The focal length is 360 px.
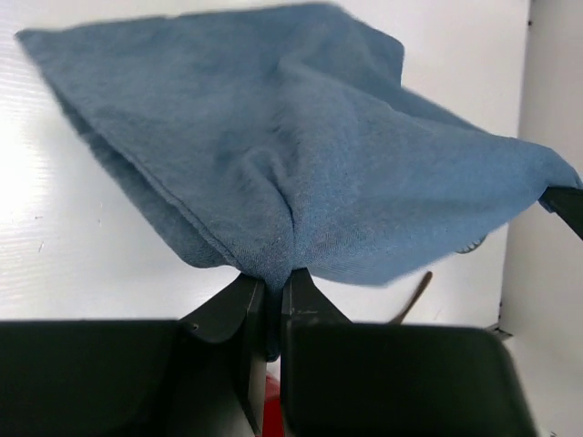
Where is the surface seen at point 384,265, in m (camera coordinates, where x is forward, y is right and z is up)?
(0.213, 0.055, -0.026)

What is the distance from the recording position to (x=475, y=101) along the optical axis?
62.5 cm

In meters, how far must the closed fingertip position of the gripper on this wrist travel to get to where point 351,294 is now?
0.392

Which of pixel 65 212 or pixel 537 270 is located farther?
pixel 537 270

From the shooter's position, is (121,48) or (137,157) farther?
(121,48)

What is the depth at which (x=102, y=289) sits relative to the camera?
13.18 inches

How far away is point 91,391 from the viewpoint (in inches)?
1.19

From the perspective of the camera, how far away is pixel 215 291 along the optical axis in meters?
0.400

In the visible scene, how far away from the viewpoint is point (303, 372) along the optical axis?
3.1 centimetres

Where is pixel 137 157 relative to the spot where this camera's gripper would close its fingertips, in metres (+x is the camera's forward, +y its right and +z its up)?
(0.093, -0.099, 0.060)

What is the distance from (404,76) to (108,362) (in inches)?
22.14

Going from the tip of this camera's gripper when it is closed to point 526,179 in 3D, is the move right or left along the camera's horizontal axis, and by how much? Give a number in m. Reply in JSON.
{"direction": "right", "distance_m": 0.208}

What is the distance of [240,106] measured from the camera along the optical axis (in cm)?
30.3

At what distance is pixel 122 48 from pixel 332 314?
32.2 cm

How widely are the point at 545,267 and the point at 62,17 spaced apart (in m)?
0.906

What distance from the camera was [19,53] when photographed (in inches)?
10.94

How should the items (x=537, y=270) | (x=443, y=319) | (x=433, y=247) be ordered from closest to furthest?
(x=433, y=247)
(x=443, y=319)
(x=537, y=270)

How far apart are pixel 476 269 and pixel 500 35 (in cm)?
43.9

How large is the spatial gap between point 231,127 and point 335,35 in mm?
204

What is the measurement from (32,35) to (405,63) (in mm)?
446

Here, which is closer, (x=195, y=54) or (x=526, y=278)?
(x=195, y=54)

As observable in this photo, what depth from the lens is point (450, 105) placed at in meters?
0.587

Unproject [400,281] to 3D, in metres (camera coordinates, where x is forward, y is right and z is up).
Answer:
(0.579, 0.176, -0.097)

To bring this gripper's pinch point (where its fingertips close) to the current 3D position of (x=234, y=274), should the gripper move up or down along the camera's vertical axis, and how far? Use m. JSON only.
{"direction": "down", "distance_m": 0.043}

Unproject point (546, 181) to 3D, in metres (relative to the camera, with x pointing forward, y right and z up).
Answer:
(0.321, 0.231, 0.037)

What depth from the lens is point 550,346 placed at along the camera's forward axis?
761 mm

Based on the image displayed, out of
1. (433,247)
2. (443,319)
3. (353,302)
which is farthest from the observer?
(443,319)
